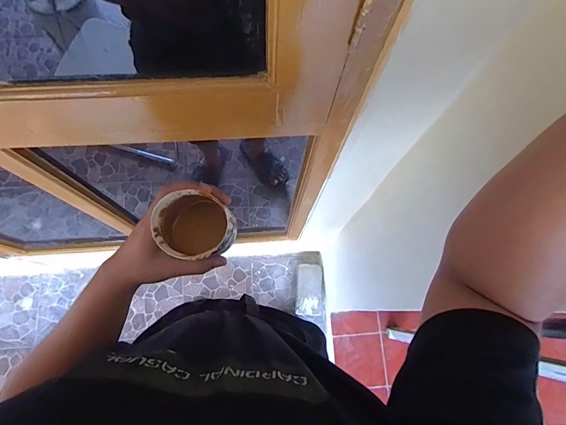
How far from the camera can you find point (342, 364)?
1.41 meters

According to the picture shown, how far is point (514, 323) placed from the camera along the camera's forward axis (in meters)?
0.27

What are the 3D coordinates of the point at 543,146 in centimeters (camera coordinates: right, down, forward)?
(16.4, -4.1, 22.0)

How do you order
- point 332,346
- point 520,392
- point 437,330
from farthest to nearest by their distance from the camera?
point 332,346 → point 437,330 → point 520,392

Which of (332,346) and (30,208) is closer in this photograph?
(332,346)

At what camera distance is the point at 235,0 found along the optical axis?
0.30 m

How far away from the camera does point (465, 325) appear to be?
27.6cm

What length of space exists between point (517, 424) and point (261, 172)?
4.815ft

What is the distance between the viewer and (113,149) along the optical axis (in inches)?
65.18

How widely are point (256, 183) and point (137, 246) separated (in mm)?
1310

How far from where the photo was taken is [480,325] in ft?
0.89

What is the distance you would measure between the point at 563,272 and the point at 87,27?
162.1 cm

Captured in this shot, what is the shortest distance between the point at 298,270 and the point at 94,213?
96.4cm

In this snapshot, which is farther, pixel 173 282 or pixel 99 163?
pixel 99 163

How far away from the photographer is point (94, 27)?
1.34m

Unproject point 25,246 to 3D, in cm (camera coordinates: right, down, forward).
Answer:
(-86.0, 11.5, 116.6)

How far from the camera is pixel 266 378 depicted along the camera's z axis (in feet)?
0.99

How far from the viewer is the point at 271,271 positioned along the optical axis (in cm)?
154.7

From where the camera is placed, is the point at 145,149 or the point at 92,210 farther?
the point at 145,149

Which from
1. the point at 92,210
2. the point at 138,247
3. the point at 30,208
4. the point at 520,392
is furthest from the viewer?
the point at 30,208

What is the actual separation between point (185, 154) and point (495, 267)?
1.55 m

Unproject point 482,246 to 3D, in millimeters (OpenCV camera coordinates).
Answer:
(160, 28, 279)
